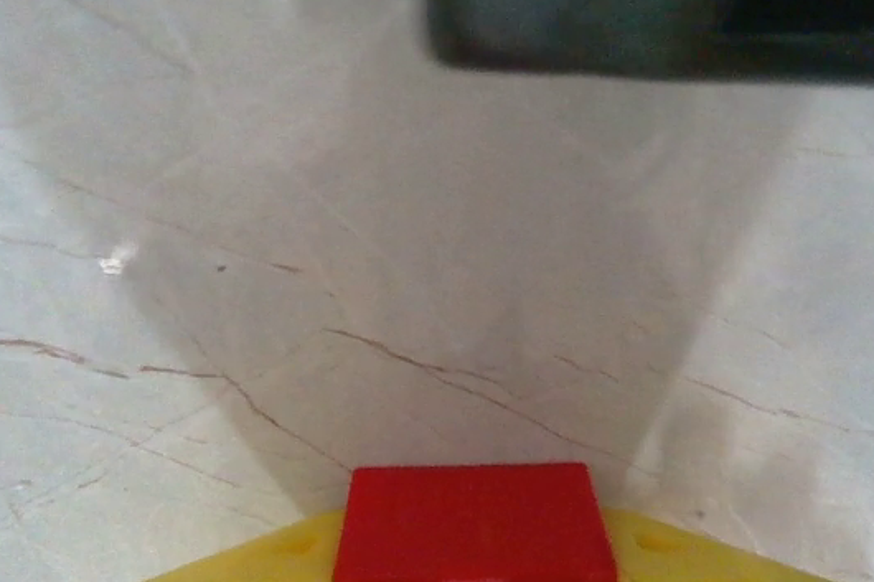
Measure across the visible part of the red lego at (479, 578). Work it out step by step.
Actual size ≈ 3.1 cm
Edges: (333, 578), (615, 578)
Size in pixels = 615 − 333 = 282 px
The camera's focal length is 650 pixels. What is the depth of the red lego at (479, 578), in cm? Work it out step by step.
Distance = focal length × actual size ÷ size in pixels = 650 × 3.1 ÷ 282 = 7.1 cm
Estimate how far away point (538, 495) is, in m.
0.082
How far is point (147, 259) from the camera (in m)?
0.073
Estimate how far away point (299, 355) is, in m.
0.079
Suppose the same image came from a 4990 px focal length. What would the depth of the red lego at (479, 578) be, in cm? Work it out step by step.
Distance = focal length × actual size ÷ size in pixels = 4990 × 3.1 ÷ 282 = 54.9 cm
